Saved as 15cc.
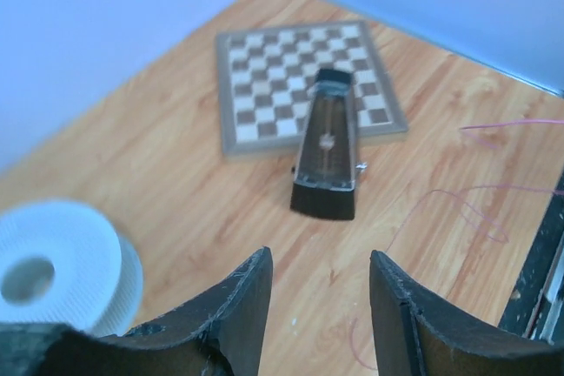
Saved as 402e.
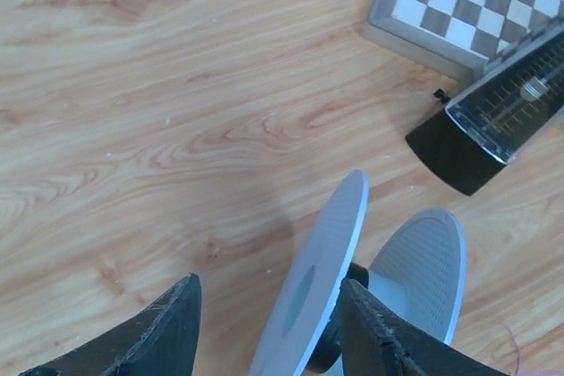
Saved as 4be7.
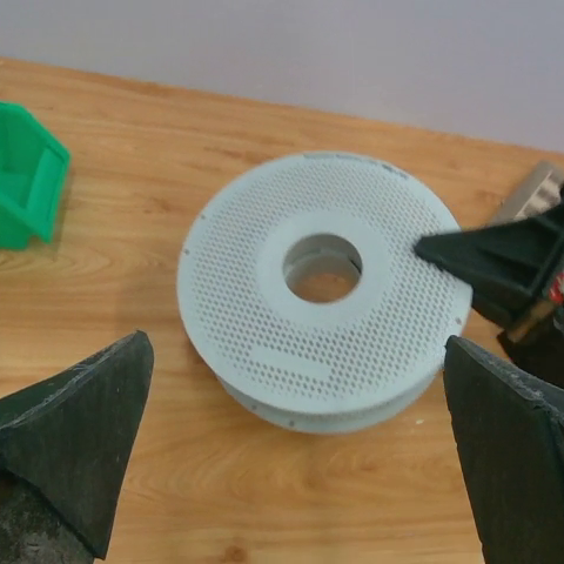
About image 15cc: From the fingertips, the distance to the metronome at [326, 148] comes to 296mm.
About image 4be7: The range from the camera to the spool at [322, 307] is 325mm.
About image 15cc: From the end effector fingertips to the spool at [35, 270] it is 430mm.
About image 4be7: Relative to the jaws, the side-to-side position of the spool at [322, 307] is 14mm right.
